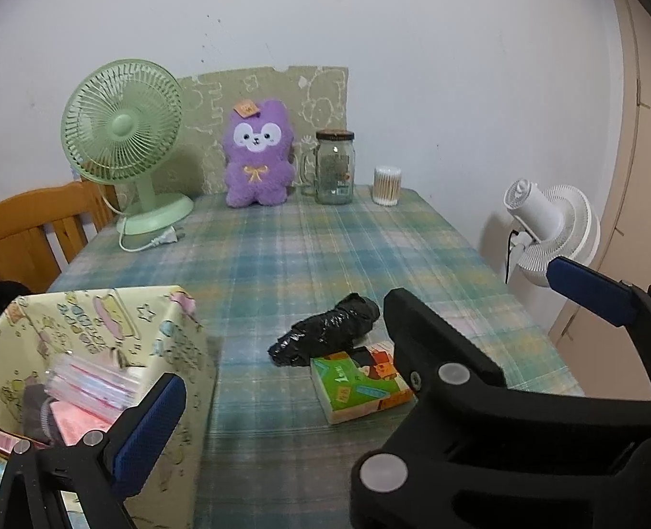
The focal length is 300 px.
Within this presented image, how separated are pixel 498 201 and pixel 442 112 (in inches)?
12.43

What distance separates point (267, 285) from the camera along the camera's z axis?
0.34 m

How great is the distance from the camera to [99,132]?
1.055 ft

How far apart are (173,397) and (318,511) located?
13.2 cm

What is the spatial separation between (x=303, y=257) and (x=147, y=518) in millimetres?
350

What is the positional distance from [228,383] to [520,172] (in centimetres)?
88.7

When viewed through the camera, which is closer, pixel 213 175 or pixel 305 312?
pixel 305 312

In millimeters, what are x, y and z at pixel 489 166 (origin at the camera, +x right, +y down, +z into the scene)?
(444, -271, 680)

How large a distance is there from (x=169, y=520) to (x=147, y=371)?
0.08 m

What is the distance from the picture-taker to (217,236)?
1.464 ft

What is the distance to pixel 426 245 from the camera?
0.44 meters

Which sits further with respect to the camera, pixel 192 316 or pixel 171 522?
pixel 192 316

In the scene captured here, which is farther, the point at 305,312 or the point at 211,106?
the point at 211,106

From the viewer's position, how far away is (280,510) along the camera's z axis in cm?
14.0

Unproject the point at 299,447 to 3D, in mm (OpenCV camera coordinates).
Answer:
(-17, 130, 181)

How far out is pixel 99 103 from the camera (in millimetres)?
302

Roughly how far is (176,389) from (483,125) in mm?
809

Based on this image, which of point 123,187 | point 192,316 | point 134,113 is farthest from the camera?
point 123,187

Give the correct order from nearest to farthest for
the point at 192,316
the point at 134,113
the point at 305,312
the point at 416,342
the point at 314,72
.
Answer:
the point at 416,342 < the point at 192,316 < the point at 305,312 < the point at 134,113 < the point at 314,72

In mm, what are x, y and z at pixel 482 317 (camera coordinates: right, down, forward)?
(182, 57, 303)

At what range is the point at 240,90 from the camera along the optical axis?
519 millimetres

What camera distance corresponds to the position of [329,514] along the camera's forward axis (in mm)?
139

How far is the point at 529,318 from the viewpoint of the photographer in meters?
0.30
